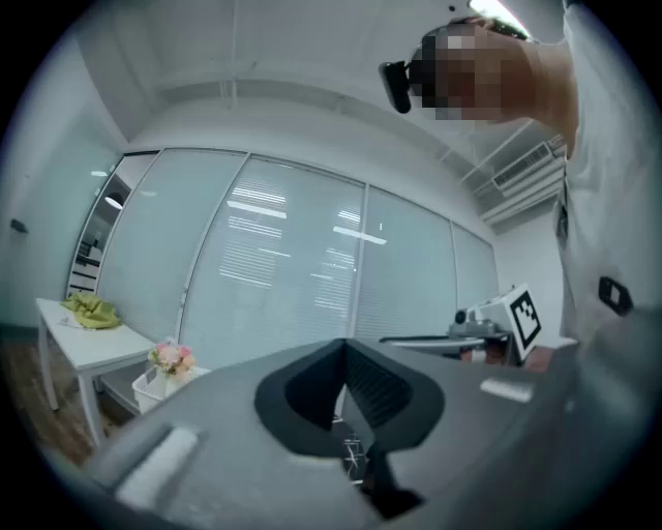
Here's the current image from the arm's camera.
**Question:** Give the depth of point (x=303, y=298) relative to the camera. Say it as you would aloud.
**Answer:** one hundred one centimetres

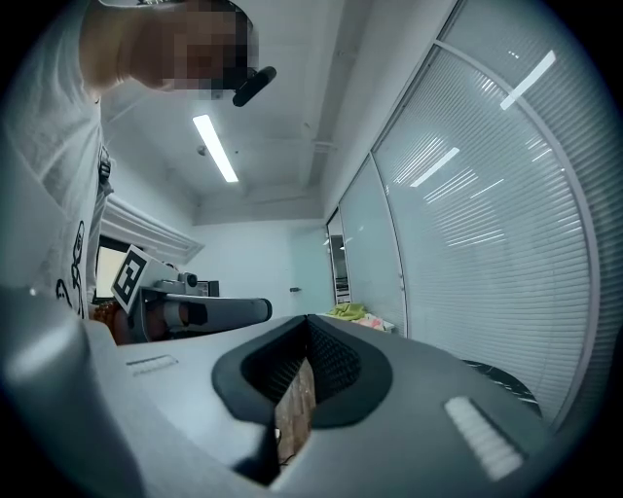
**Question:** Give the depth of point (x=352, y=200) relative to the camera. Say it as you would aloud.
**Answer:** one hundred eighty-five centimetres

